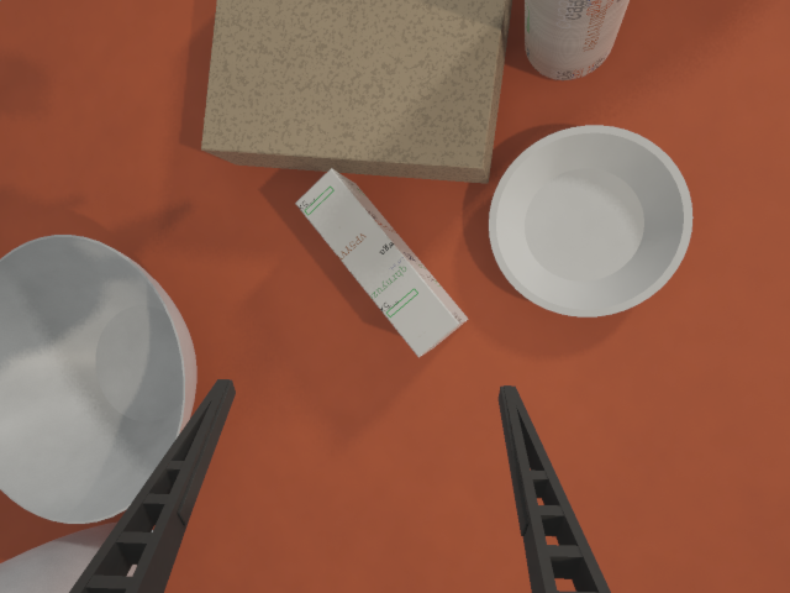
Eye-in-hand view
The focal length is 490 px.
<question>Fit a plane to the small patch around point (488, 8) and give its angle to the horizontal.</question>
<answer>0°.</answer>
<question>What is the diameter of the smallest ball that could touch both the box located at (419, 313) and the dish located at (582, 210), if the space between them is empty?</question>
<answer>0.04 metres.</answer>
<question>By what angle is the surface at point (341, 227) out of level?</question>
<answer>0°.</answer>
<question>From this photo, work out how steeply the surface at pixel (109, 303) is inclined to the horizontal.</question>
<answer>49°.</answer>
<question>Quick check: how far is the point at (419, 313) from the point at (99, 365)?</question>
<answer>0.28 metres.</answer>
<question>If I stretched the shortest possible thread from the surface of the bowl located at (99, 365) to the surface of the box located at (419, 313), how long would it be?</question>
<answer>0.10 metres.</answer>
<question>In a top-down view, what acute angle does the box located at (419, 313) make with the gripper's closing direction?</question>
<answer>49°.</answer>
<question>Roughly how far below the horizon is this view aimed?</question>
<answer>75°.</answer>
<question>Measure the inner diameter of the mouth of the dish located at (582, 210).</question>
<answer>0.10 metres.</answer>
